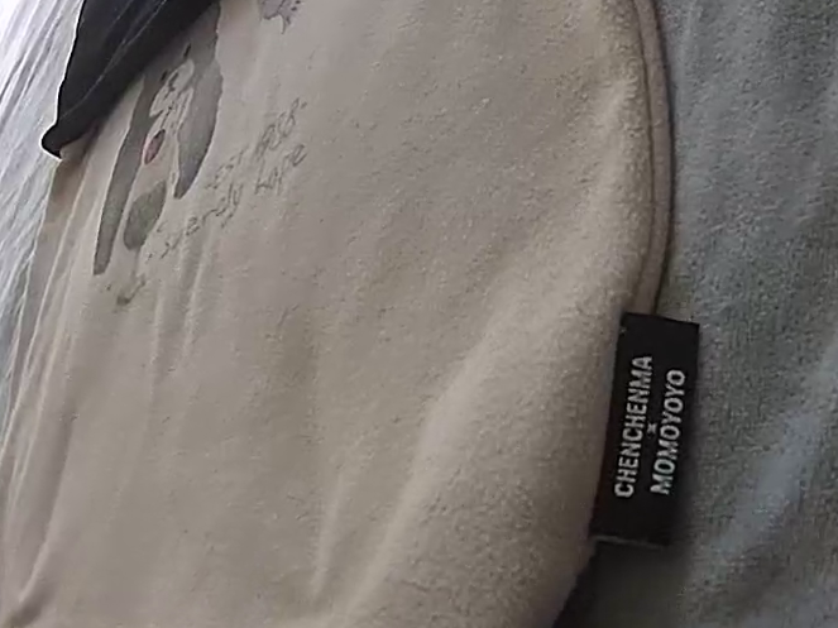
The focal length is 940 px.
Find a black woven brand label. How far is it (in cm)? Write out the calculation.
Pixel: (651, 430)
Endpoints: (607, 425), (684, 436)
Apparent size = √((684 - 607)² + (436 - 425)²) = 78 px
Physical size ≈ 1.1 cm
Distance from the camera = focal length × physical size / apparent size = 940 × 1.1 / 78 = 13.3 cm
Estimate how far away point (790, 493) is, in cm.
11.4
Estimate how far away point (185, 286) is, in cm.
29.6
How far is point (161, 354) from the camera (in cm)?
29.8
